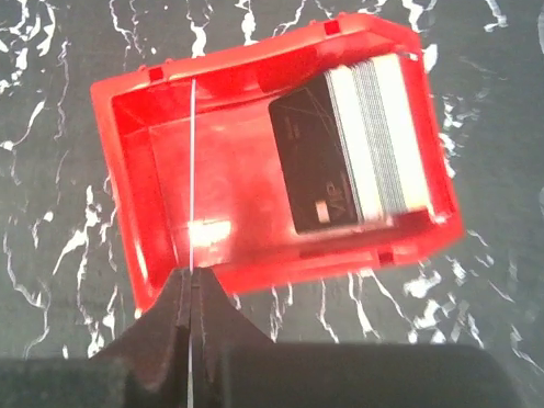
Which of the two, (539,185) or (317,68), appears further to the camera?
(539,185)

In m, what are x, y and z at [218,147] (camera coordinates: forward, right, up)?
(0.312, -0.036, 0.037)

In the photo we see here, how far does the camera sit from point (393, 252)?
0.775 ft

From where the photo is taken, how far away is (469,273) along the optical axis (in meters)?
0.315

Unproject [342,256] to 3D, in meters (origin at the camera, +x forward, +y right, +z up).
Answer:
(0.235, 0.033, -0.025)

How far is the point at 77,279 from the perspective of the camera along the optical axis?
1.012ft

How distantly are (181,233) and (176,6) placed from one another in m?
0.152

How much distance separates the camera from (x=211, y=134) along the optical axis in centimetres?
31.2

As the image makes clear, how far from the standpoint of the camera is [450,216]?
272 millimetres

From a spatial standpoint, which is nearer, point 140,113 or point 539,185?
point 140,113

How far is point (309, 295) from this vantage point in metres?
0.312

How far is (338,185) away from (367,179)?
17mm

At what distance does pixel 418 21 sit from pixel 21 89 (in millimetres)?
267

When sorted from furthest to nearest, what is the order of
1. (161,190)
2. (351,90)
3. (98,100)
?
(161,190) → (351,90) → (98,100)

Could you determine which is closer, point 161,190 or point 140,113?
point 140,113

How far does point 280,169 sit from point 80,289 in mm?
157

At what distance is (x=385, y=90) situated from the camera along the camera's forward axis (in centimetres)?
26.2

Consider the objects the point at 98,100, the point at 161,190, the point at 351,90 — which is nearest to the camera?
the point at 98,100

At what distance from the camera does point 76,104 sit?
0.312 meters

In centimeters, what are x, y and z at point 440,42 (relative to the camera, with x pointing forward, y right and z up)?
(31.9, 10.4, 10.1)

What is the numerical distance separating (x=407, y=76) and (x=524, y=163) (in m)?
0.105

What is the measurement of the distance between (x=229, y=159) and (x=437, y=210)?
12.7 centimetres

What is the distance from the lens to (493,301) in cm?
31.5
